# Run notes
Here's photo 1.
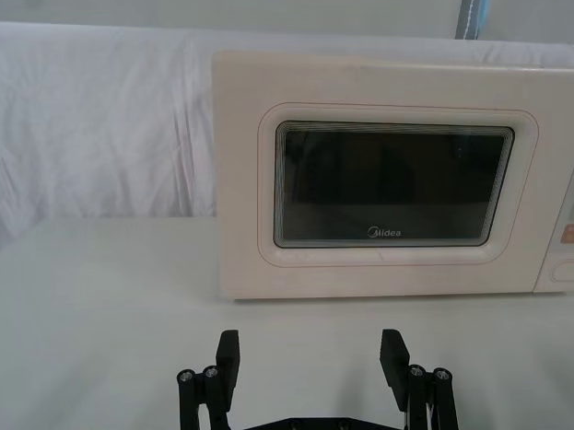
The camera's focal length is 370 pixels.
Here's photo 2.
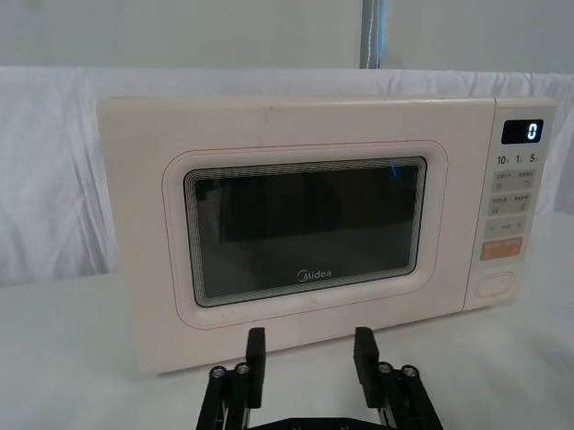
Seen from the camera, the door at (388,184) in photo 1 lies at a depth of 35.1 cm.
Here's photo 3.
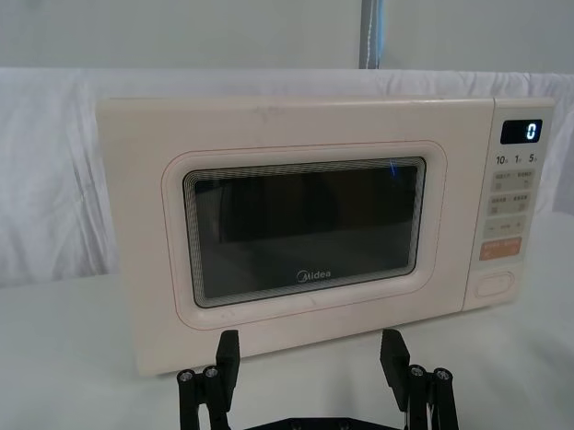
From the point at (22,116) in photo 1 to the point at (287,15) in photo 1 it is 56.7 cm.
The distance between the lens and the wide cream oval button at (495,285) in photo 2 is 42.3 cm.
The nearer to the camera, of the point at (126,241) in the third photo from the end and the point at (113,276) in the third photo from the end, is the point at (113,276) in the third photo from the end.
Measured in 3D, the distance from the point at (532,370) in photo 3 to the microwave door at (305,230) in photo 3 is 25.9 cm.
